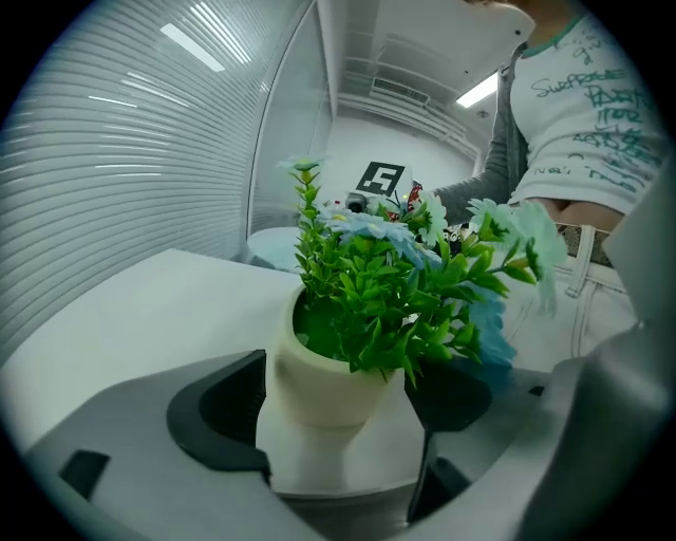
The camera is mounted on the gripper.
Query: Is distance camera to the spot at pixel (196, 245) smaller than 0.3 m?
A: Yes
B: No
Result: B
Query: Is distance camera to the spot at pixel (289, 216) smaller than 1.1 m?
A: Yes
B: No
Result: B
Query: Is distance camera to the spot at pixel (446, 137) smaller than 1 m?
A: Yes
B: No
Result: B
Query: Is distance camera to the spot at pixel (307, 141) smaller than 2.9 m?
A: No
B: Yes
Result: B
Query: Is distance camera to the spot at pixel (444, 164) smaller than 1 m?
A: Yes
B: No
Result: B
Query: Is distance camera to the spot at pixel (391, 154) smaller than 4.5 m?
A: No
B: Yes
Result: B
